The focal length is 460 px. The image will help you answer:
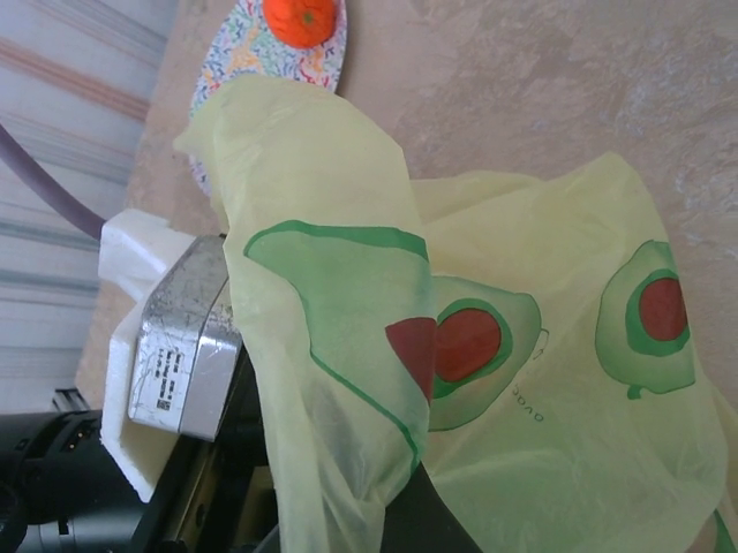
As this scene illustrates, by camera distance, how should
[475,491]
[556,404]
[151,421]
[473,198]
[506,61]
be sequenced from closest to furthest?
[151,421]
[475,491]
[556,404]
[473,198]
[506,61]

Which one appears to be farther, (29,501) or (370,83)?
(370,83)

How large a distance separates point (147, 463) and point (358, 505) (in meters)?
0.08

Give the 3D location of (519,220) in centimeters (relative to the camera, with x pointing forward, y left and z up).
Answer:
(24.8, -8.4, 2.9)

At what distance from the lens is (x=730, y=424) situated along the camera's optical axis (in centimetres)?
19.5

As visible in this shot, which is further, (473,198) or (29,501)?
(473,198)

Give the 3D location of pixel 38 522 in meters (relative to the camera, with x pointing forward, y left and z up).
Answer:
(0.144, 0.105, -0.079)

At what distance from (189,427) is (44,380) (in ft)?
2.56

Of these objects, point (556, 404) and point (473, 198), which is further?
point (473, 198)

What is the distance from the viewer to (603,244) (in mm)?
233

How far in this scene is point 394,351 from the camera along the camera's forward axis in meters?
0.08

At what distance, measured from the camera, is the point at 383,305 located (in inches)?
3.43

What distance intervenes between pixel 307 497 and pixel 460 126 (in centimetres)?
28.8

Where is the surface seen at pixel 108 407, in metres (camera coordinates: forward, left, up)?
(0.110, 0.063, -0.033)

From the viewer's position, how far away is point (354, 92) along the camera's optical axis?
38.5 cm

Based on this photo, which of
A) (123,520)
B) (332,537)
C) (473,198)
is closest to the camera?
(332,537)

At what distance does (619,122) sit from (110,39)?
2.281ft

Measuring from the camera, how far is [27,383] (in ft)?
2.31

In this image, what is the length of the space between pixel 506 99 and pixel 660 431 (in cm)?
20.9

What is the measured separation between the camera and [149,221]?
0.14 m

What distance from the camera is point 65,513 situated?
0.14 meters

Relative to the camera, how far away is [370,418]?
7.6cm

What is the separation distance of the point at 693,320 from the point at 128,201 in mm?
686
